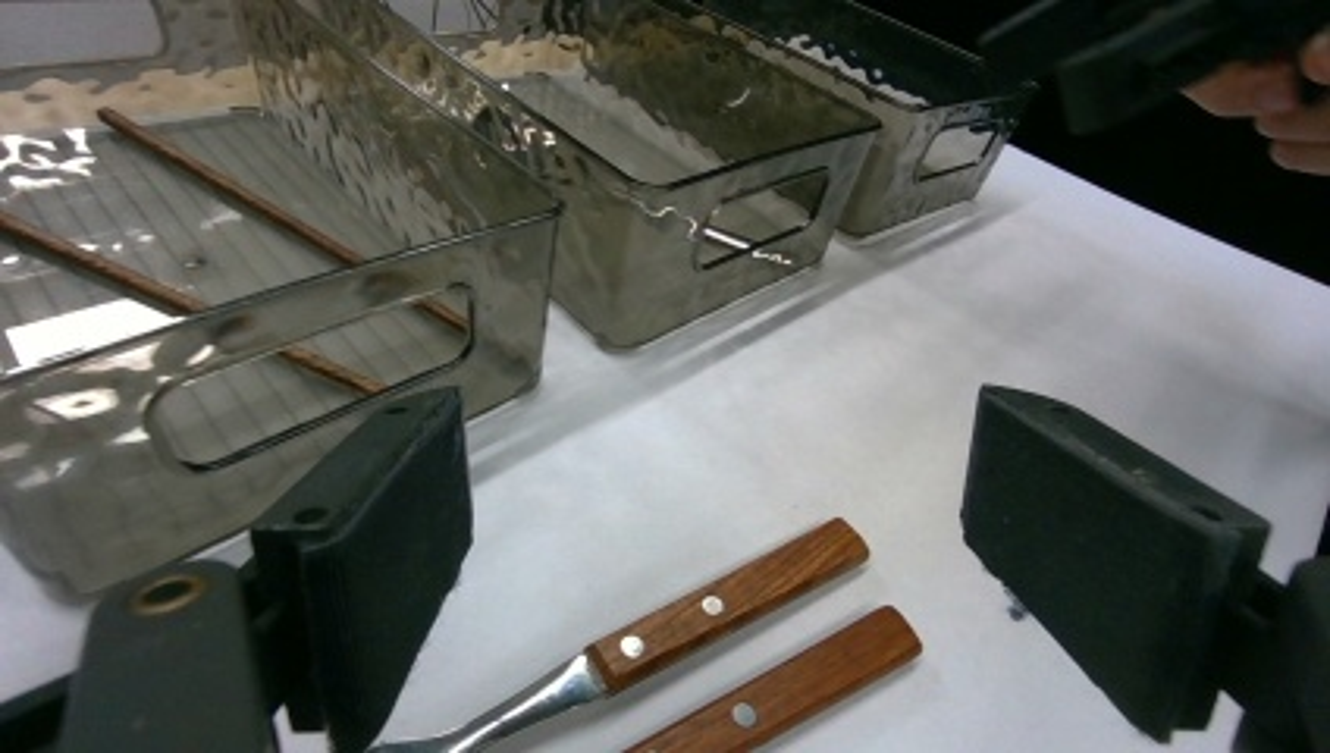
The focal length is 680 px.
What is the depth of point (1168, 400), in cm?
32.7
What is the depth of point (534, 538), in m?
0.207
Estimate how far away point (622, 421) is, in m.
0.250
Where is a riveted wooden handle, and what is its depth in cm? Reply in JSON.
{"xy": [691, 622], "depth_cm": 18.5}
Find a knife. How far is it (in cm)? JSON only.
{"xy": [741, 597], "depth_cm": 19.4}
